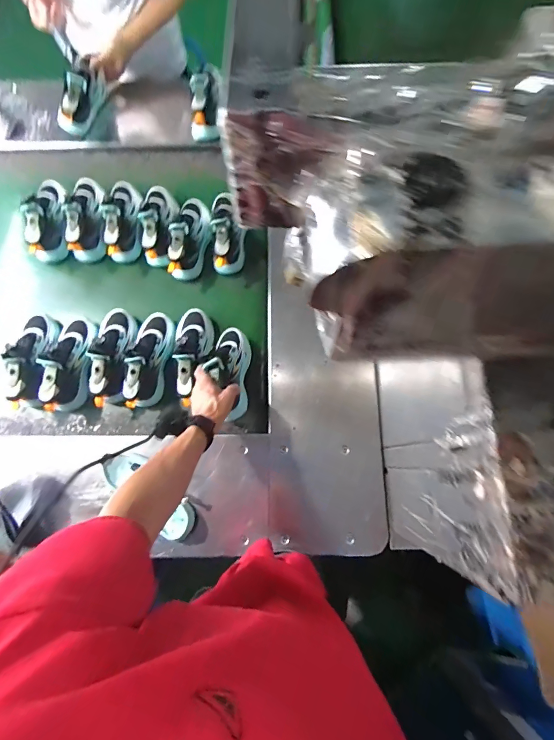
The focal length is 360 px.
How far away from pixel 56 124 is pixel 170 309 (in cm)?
63.8

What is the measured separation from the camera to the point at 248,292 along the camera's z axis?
34.96 inches

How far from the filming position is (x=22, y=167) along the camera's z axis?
989mm

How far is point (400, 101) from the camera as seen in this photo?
19.1 centimetres

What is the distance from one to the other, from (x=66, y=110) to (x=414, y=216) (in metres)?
1.10

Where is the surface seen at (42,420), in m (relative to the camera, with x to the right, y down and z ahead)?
(-0.523, 0.112, 0.814)

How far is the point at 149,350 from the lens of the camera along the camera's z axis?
0.77 meters

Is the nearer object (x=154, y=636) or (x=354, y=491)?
(x=154, y=636)

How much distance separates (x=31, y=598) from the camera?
0.716 feet

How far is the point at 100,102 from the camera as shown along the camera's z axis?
98.6 centimetres

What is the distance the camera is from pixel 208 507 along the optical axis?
74.6cm

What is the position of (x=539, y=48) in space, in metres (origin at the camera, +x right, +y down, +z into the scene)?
(0.132, -0.162, 0.176)

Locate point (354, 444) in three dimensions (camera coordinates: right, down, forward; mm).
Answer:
(166, 159, 767)

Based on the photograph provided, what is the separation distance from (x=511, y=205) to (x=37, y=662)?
1.071 feet

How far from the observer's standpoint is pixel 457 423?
44.2cm

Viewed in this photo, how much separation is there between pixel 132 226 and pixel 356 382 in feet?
2.17

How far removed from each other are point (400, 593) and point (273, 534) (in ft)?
3.37

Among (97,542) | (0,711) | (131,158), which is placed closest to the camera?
(0,711)

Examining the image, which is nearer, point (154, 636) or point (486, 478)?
point (154, 636)

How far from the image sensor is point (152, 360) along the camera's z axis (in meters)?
0.78

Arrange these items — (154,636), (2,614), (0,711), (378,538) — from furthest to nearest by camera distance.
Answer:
(378,538)
(154,636)
(2,614)
(0,711)

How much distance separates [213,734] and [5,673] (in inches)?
4.25

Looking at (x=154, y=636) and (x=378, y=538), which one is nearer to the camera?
(x=154, y=636)
